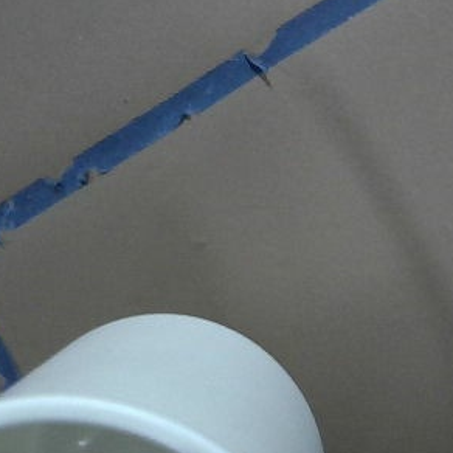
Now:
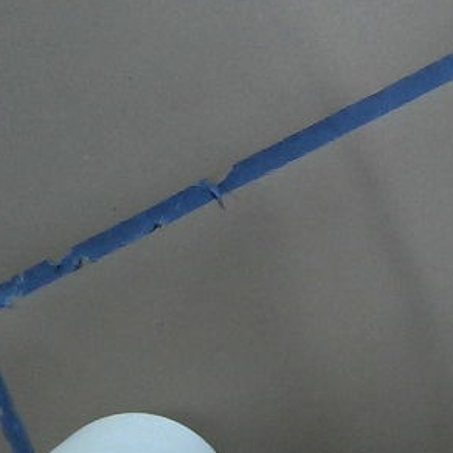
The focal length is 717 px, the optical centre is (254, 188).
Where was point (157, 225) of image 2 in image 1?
[185, 117]
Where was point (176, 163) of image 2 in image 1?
[201, 34]
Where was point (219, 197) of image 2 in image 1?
[264, 71]
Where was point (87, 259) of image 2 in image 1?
[96, 171]
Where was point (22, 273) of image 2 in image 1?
[11, 199]
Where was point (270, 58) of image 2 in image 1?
out of view
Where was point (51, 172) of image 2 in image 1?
[35, 62]
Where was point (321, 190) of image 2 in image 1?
[396, 49]
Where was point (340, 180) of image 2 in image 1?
[420, 34]
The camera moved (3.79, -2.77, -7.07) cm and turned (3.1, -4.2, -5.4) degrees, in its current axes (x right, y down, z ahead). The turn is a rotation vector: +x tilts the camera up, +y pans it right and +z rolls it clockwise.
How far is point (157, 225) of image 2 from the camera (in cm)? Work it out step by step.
Same point in image 1: (185, 117)
Lens distortion: small
Corrected for the turn = (185, 117) rotated by (-3.1, 4.2, 5.4) degrees = (243, 153)
Parallax in x = 243 - 157 = 86 px
Pixels from centre = 243 - 254 = -11 px
Depth = (focal length * move right - pixels from centre * move ahead) / parallax = (717 * 3.79 - (-11) * (-7.07)) / 86 = (2717.43 - 77.77) / 86 = 2639.66 / 86 = 30.7 cm
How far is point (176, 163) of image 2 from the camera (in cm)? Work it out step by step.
Same point in image 1: (201, 34)
Lens distortion: small
Corrected for the turn = (201, 34) rotated by (-3.1, 4.2, 5.4) degrees = (267, 73)
Parallax in x = 267 - 176 = 91 px
Pixels from centre = 267 - 254 = 13 px
Depth = (focal length * move right - pixels from centre * move ahead) / parallax = (717 * 3.79 - 13 * (-7.07)) / 91 = (2717.43 - (-91.91)) / 91 = 2809.34 / 91 = 30.9 cm
